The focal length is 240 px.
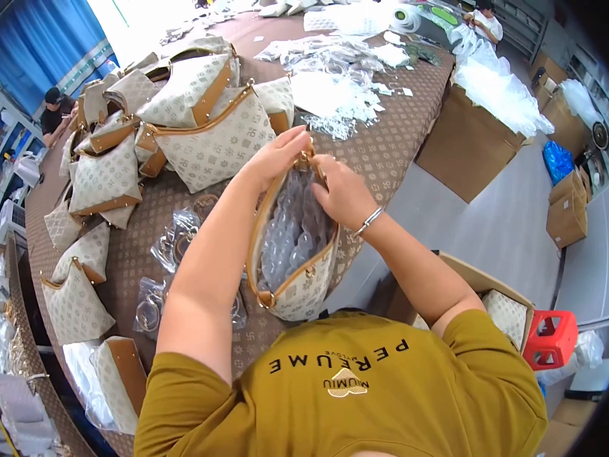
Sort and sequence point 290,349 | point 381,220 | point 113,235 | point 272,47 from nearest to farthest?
1. point 290,349
2. point 381,220
3. point 113,235
4. point 272,47

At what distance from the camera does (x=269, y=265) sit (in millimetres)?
360

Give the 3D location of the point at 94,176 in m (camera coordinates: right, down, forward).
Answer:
(-0.630, -0.165, 0.484)

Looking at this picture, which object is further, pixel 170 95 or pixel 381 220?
pixel 170 95

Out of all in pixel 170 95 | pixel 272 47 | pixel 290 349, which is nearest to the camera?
pixel 290 349

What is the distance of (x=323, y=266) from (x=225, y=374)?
21.7cm

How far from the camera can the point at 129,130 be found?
1.844ft

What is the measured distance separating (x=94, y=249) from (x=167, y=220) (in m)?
0.281

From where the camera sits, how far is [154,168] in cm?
61.9

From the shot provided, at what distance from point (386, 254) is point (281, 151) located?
0.703ft

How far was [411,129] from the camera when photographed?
67.6cm

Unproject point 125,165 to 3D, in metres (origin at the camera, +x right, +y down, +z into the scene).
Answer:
(-0.522, -0.192, 0.526)

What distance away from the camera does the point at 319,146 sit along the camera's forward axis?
2.209 feet

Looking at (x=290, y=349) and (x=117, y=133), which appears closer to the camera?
(x=290, y=349)

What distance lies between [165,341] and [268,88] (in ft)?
2.305

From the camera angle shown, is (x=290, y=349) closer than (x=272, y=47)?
Yes

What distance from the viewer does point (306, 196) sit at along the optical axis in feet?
1.292

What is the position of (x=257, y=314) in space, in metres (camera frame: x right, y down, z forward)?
(-0.107, 0.202, 0.517)

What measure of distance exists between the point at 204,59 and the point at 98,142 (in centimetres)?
44.2

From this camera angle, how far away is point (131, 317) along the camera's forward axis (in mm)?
517

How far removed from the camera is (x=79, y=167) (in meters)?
0.499

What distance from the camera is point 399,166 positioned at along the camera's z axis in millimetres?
625

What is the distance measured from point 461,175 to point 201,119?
4.724 feet
